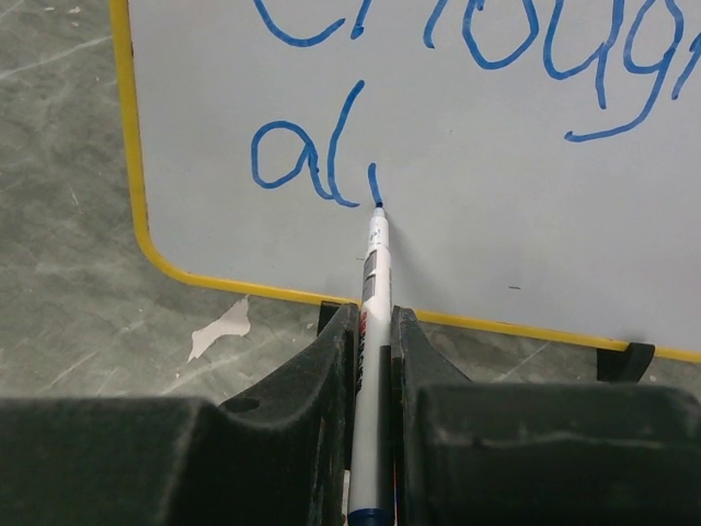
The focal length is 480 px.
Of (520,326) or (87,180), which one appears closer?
(520,326)

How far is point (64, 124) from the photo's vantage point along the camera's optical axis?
274mm

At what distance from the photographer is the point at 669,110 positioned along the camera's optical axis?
16.9 cm

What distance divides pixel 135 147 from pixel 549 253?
181 mm

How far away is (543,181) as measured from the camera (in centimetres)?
19.0

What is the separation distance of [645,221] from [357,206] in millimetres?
126

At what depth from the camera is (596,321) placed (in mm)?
227

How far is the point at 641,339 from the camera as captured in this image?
0.230 meters

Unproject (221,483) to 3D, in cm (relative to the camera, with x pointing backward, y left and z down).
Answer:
(-4.5, 1.2, 2.0)

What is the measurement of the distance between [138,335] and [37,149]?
117mm

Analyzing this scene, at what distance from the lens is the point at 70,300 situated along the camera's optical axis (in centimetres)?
24.6

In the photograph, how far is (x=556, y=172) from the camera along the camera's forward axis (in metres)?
0.187

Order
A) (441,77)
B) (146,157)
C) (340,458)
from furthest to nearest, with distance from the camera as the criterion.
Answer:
(146,157)
(441,77)
(340,458)

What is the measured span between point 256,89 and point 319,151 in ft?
0.106

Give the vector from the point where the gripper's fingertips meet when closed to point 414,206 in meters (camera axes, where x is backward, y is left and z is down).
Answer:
(-0.053, -0.018, -0.042)

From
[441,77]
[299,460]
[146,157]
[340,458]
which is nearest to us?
[299,460]

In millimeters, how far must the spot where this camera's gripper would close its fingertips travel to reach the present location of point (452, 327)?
120

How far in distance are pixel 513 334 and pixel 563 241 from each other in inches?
2.96

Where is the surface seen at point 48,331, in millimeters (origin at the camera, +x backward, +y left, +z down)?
(-241, 143, 33)

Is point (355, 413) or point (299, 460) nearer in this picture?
point (299, 460)

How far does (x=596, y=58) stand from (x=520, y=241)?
0.079 metres

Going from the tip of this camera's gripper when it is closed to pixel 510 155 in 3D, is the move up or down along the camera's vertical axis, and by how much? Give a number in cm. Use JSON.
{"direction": "up", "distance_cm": 6.2}

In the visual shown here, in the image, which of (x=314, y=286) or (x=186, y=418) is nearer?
(x=186, y=418)

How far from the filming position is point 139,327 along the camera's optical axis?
24.5 centimetres

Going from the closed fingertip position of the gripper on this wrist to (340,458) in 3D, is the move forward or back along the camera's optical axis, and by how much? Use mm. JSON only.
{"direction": "back", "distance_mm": 53}

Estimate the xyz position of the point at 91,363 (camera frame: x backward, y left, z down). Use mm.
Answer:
(-238, 122, 48)

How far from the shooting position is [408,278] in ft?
0.731
